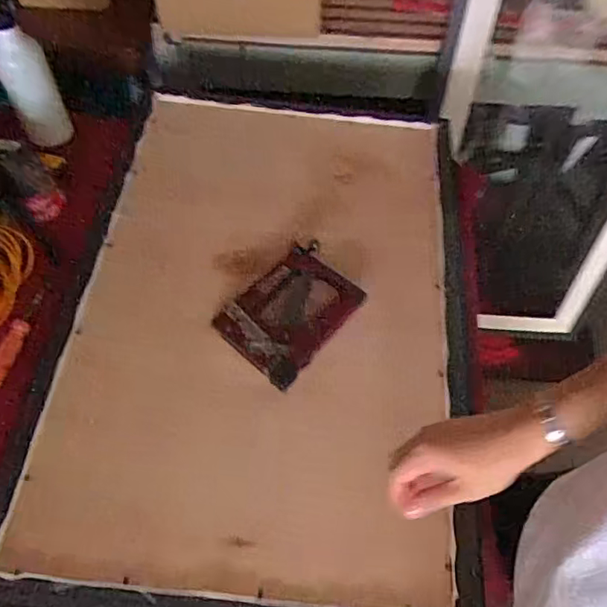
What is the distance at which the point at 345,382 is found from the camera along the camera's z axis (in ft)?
2.186

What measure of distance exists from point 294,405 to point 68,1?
2.885 ft

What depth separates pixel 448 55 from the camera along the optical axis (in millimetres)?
1067

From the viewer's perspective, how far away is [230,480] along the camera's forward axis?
600mm

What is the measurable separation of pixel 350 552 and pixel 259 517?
0.327 feet

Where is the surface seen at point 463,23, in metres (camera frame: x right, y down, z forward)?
(0.281, -0.490, 1.012)

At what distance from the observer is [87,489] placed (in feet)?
1.933

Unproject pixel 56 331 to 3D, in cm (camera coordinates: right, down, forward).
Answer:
(-31.5, 3.6, 70.9)

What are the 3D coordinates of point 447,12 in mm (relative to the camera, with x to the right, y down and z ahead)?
(265, -535, 1065)

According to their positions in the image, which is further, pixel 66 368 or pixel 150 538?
pixel 66 368

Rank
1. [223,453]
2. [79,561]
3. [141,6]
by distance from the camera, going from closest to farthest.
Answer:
[79,561] → [223,453] → [141,6]

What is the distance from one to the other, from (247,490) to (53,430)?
231mm

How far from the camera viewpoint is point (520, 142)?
127.1 cm

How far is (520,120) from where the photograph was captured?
4.004 ft

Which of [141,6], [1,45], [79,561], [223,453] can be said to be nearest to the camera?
[79,561]

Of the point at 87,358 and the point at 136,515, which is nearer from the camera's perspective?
the point at 136,515

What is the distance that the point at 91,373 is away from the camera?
2.187 feet

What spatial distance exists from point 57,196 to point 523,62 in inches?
34.93

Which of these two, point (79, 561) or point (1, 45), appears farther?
point (1, 45)

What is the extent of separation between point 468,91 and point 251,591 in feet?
3.302

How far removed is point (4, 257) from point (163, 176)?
10.03 inches

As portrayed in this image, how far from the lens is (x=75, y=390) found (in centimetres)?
65.1

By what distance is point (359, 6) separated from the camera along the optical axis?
1.099 meters
